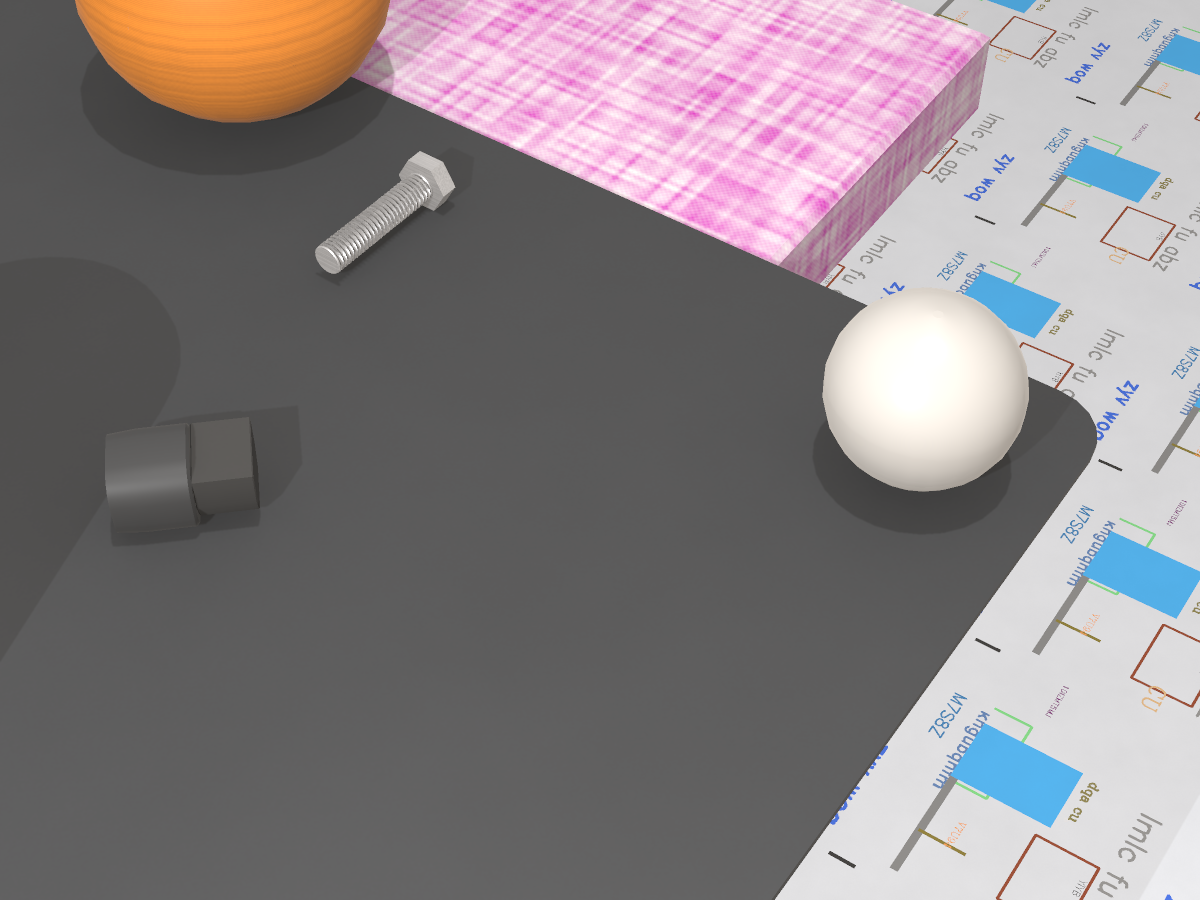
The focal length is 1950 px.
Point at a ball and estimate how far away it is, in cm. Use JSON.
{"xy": [925, 389], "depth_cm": 38.9}
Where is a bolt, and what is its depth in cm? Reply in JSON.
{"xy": [388, 211], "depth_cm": 47.0}
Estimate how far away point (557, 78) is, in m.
0.526
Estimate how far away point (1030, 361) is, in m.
1.444
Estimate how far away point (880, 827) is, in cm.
116.6
